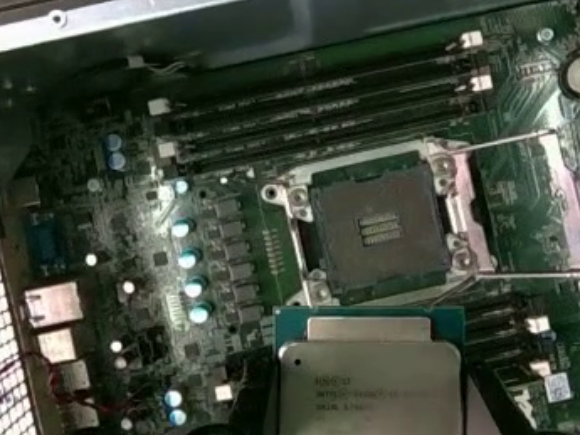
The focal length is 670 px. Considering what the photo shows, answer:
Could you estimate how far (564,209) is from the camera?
0.313 metres

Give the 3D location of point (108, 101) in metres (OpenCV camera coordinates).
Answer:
(-0.087, -0.056, 0.321)

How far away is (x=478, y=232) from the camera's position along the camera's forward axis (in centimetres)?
30.4

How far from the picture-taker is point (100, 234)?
327 millimetres

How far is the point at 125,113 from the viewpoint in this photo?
0.321m

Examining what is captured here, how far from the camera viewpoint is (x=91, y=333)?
1.063 ft

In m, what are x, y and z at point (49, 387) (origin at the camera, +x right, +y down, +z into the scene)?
(-0.107, 0.075, 0.312)

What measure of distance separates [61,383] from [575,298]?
0.803 feet

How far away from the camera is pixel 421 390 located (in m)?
0.152

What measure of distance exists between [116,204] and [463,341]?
211mm

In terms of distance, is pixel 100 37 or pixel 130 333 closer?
pixel 100 37

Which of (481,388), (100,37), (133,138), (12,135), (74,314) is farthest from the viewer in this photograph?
(133,138)

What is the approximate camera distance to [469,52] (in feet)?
0.987

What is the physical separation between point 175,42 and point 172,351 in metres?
0.148

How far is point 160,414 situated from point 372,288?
11.8 centimetres

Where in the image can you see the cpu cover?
(572, 209)

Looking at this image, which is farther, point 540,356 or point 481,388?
point 540,356

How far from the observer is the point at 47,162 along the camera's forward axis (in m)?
0.325
